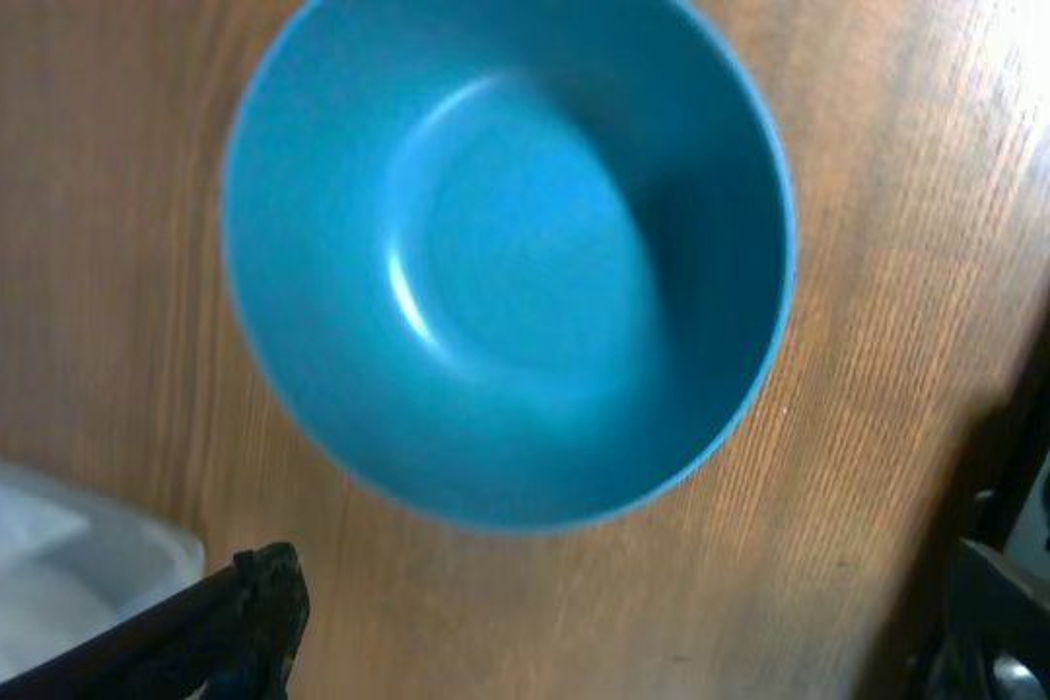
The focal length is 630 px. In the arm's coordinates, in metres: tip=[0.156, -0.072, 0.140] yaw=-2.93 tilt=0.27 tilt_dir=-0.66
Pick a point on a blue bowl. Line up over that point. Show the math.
Blue bowl: at (508, 203)
Where the gripper would land: (677, 366)
Gap right in the image ≈ -0.065 m
Gap up in the image ≈ 0.056 m
Image right, in the arm's axes = (cos(yaw), sin(yaw)) = (cos(-2.93), sin(-2.93)) = (-0.978, -0.210)
Image up, in the arm's axes = (-sin(yaw), cos(yaw)) = (0.210, -0.978)
Move = gap right × image right + gap up × image up = -0.065 × (-0.978, -0.210) + 0.056 × (0.210, -0.978) = (0.075, -0.041) m
Goal = tip + move = (0.156, -0.072) + (0.075, -0.041) = (0.231, -0.113) m
Distance to move = √(0.075² + (-0.041)²) = 0.085 m
Lined up before the move (within 0.02 m)? 0.085 ≥ 0.02, so no
